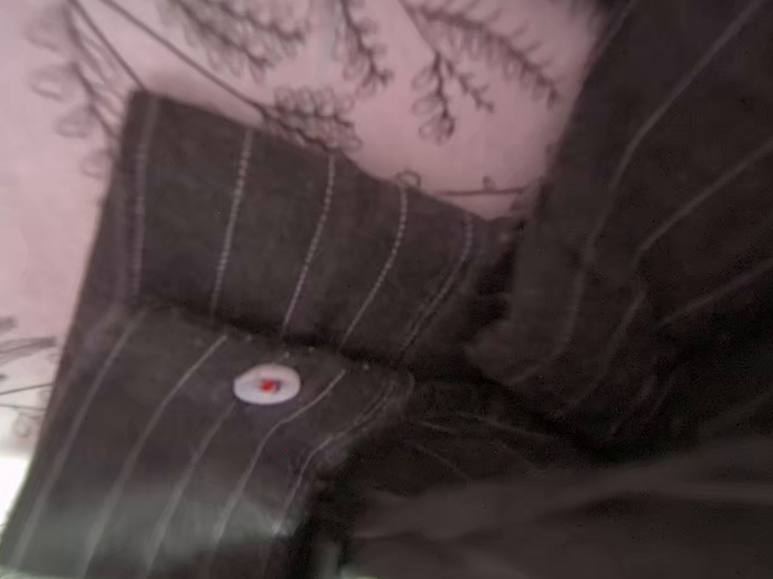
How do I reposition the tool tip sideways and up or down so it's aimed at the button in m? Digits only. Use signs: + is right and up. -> -0.01, +0.03
